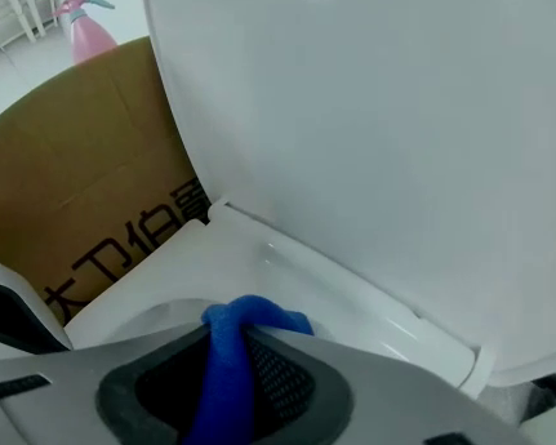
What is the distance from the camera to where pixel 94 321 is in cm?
16.0

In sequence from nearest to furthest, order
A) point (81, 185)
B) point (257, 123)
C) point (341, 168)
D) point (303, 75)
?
point (303, 75) < point (341, 168) < point (257, 123) < point (81, 185)

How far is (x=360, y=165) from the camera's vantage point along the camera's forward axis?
101 millimetres

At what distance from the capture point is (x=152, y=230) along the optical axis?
244 millimetres

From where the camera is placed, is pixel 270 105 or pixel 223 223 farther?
pixel 223 223

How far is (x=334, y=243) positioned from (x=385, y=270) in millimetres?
41

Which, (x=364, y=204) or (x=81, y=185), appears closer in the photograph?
(x=364, y=204)

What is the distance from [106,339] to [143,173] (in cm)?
21.9

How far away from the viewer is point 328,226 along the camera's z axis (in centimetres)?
14.4

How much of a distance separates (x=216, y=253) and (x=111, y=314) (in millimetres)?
159

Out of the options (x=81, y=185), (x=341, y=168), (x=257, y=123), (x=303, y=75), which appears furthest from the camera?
(x=81, y=185)

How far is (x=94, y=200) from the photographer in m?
0.170

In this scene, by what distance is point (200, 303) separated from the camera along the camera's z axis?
18.4 cm

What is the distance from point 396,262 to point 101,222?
306mm

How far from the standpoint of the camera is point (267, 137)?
0.442 ft

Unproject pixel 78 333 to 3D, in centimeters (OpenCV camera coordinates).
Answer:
(-24.9, 14.6, 14.5)

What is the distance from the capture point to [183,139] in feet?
0.670

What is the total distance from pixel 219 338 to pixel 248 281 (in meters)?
0.093

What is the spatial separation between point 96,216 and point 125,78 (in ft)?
0.567

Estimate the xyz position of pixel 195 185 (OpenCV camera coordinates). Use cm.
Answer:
(-12.4, -5.9, 27.6)

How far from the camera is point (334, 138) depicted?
102mm

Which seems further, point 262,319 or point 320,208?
point 320,208

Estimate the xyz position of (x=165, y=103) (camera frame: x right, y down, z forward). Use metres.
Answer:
(-0.133, -0.153, 0.196)
